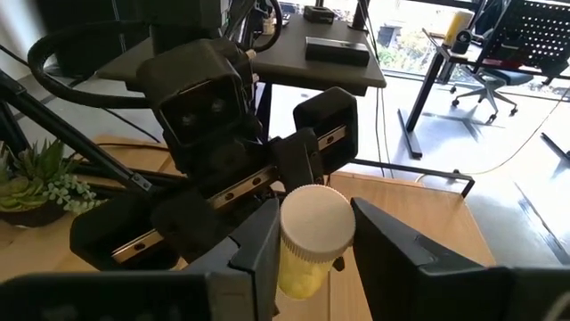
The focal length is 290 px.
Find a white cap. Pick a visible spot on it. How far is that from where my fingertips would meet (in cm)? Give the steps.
Where the fingertips would meet: at (319, 209), depth ≈ 10.9 cm
White cap: at (317, 214), depth ≈ 9.7 cm
Ahead = object depth - fingertip depth = 9.7 - 10.9 = -1.2 cm
Right of the fingertips ≈ -0.2 cm
Down from the fingertips ≈ -0.1 cm
Straight-line distance = √(ahead² + right² + down²) = √((-1.2)² + (-0.2)² + (-0.1)²) = 1.2 cm
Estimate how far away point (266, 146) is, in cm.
17.8
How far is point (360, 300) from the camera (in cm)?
28.0
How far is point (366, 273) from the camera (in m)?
0.09
